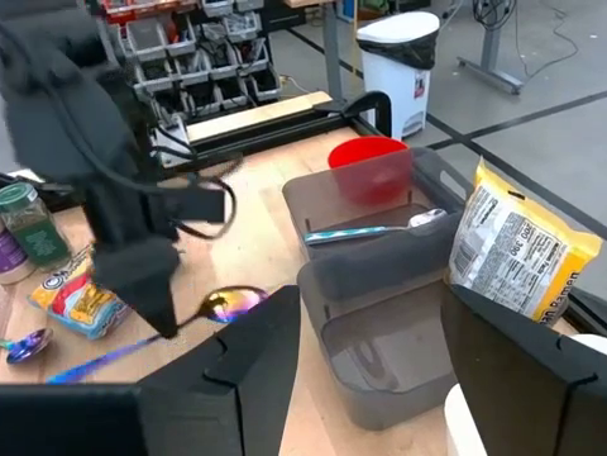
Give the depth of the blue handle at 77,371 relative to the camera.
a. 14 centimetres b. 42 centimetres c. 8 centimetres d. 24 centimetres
b
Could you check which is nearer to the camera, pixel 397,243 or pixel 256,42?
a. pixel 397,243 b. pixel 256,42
a
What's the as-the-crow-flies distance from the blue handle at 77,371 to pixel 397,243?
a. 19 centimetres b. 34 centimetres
b
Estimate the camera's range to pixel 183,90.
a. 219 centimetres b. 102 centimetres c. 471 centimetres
a
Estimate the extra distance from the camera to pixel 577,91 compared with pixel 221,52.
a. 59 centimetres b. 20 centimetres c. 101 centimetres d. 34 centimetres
d
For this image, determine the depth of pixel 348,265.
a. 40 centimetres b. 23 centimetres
a
